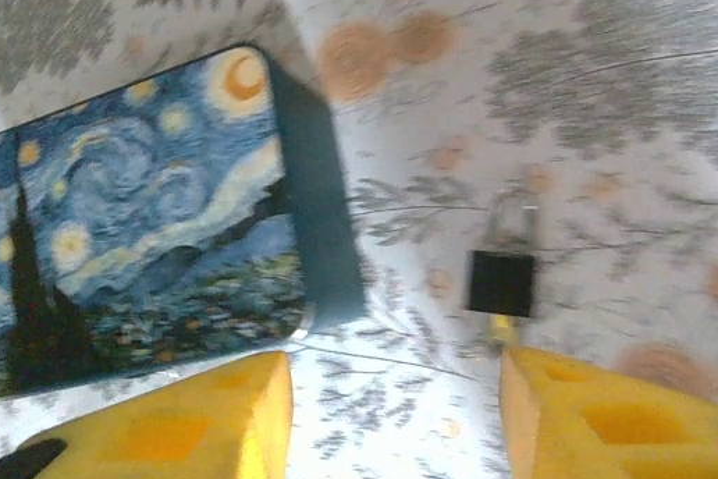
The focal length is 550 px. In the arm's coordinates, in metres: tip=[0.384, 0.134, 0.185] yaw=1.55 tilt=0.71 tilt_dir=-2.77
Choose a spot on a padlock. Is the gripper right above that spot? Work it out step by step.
Padlock: pixel (504, 262)
Going straight down, the gripper lands at: (508, 319)
Offset right in the image: about -0.001 m
Offset up in the image: about 0.026 m
Image right, in the arm's axes = (cos(yaw), sin(yaw)) = (cos(1.55), sin(1.55)) = (0.021, 1.000)
Image up, in the arm's axes = (-sin(yaw), cos(yaw)) = (-1.000, 0.021)
Move = offset right * image right + offset up * image up = -0.001 * (0.021, 1.000) + 0.026 * (-1.000, 0.021) = (-0.026, 0.000) m
New position = tip + move = (0.384, 0.134) + (-0.026, 0.000) = (0.358, 0.134) m
Distance to move = sqrt((-0.026)^2 + 0.000^2) = 0.026 m
Lined up (within 0.02 m)? 0.026 >= 0.02, so no
